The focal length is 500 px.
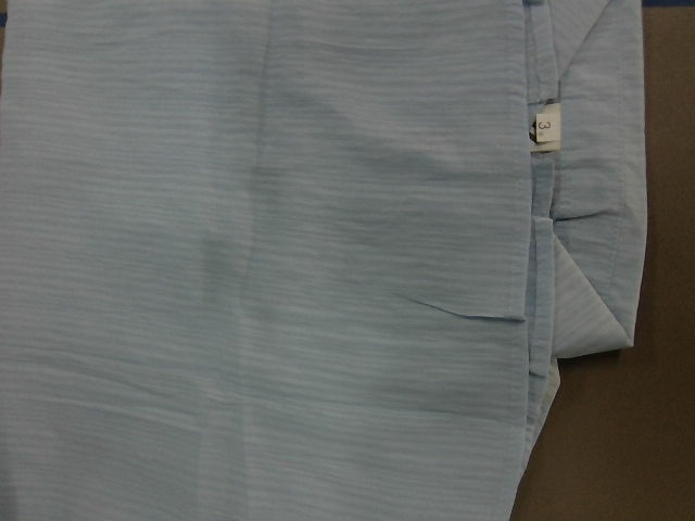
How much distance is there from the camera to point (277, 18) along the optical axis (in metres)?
0.29

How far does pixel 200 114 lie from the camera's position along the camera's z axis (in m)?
0.30

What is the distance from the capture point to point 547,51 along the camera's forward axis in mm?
262

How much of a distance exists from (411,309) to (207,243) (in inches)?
4.94

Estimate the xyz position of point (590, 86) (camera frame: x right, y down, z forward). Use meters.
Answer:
(0.125, -0.089, 0.259)

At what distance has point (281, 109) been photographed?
0.29m

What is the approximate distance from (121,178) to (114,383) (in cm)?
12.6

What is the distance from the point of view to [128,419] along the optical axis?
0.988 ft

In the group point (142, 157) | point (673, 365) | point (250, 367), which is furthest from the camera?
point (142, 157)

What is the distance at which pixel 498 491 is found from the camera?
0.26 metres

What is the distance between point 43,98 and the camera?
327mm

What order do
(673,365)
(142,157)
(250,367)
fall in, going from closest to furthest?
(673,365), (250,367), (142,157)

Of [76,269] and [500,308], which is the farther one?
[76,269]

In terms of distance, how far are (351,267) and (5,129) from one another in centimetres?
25.2

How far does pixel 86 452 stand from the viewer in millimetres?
306

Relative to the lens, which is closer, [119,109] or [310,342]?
[310,342]

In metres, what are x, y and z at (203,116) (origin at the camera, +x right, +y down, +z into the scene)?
(-0.087, -0.086, 0.303)

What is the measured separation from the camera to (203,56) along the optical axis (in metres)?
0.30

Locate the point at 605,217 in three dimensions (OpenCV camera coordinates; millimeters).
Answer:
(130, -21, 254)

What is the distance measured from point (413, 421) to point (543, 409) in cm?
6.7

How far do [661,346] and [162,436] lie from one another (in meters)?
0.28

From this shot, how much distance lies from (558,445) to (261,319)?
172 mm

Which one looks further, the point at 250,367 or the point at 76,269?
the point at 76,269
